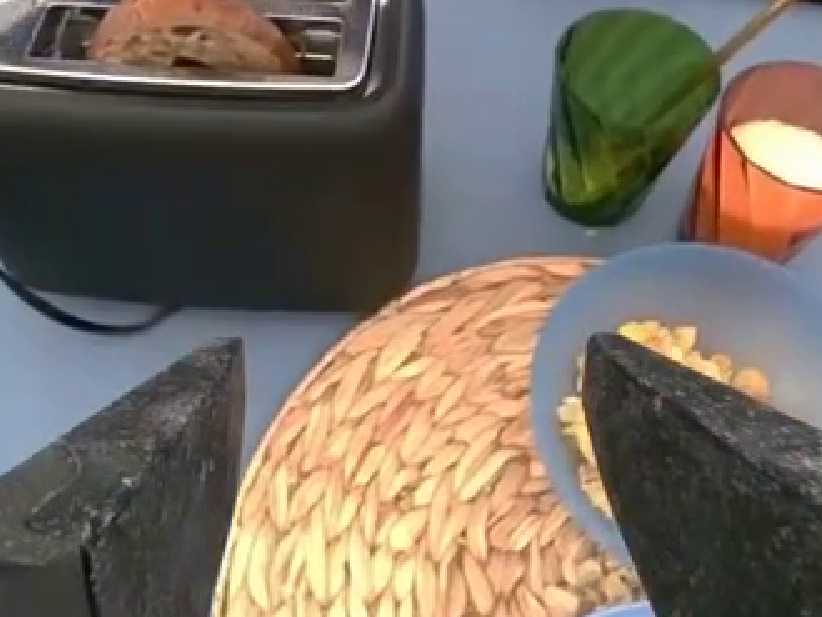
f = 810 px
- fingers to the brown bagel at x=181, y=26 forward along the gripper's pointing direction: 0.247 meters
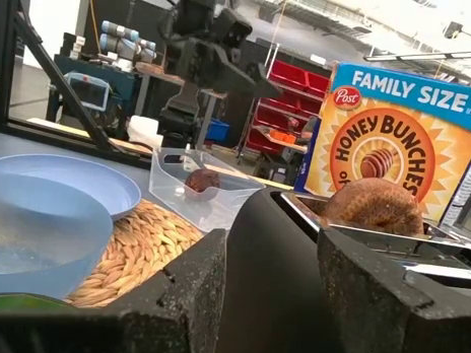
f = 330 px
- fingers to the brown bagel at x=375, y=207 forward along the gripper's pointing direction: 0.114 meters
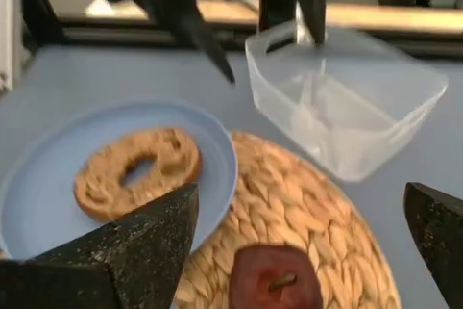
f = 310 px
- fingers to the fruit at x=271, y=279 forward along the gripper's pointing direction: 0.043 meters
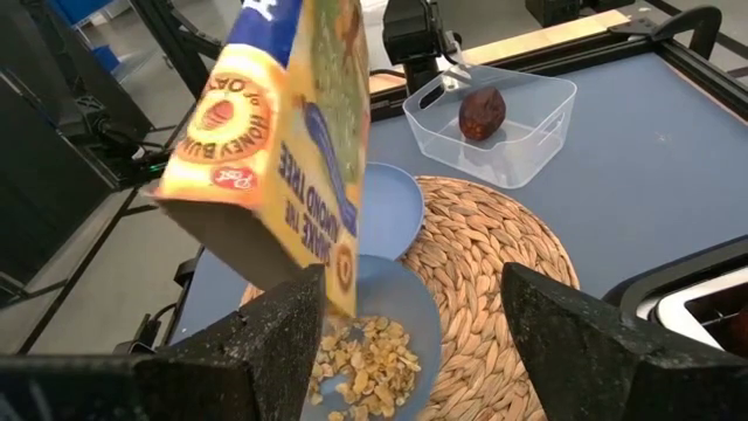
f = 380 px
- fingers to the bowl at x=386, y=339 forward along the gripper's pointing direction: 0.188 meters
